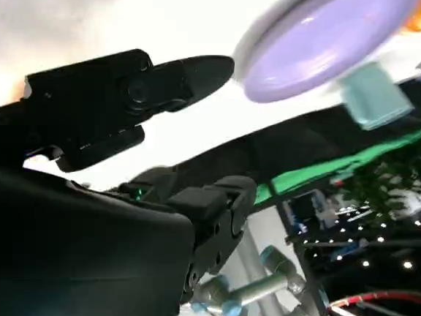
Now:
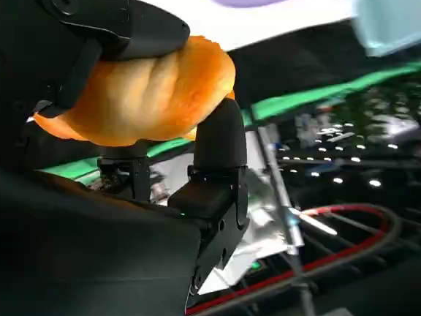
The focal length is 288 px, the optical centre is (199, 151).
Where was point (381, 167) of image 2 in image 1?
[409, 246]
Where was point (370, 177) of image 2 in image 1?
[400, 259]
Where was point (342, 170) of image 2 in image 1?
[368, 251]
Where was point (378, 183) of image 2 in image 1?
[411, 266]
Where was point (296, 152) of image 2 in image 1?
[316, 234]
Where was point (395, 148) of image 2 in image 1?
[419, 225]
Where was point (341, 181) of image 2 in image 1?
[369, 264]
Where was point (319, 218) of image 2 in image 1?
[351, 309]
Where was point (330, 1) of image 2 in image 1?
[325, 93]
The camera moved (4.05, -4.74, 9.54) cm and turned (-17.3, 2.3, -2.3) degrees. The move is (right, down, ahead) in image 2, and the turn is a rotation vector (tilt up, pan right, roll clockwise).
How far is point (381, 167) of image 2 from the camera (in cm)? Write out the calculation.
Same point in image 1: (409, 246)
Lens distortion: small
With the camera's turn undone = (409, 246) rotated by (17.3, -2.3, 2.3) degrees = (379, 162)
Disparity in y = 162 - 167 = -5 px, too small to triangulate
Depth by eye ≈ 462.2 cm
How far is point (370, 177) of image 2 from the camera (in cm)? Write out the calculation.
Same point in image 1: (400, 259)
Lens distortion: small
With the camera's turn undone = (400, 259) rotated by (17.3, -2.3, 2.3) degrees = (369, 173)
Disparity in y = 173 - 177 = -4 px, too small to triangulate
Depth by eye ≈ 467.7 cm
